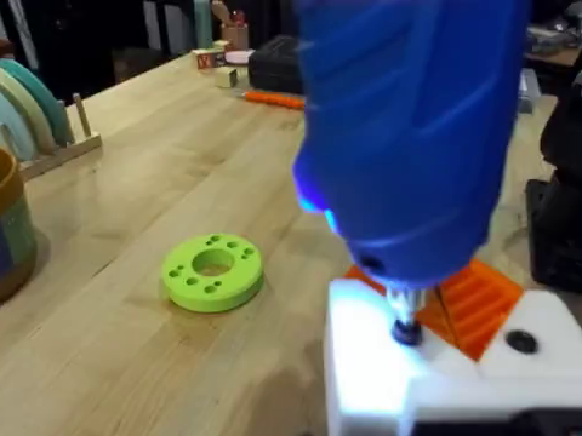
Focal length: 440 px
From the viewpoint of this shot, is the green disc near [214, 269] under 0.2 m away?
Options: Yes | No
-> No
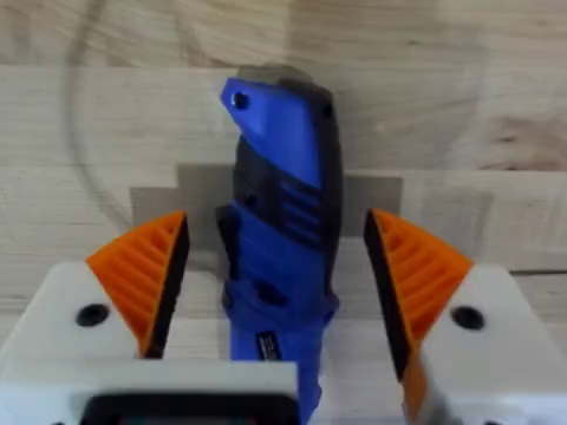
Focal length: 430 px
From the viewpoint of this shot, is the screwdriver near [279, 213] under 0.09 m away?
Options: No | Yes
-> No
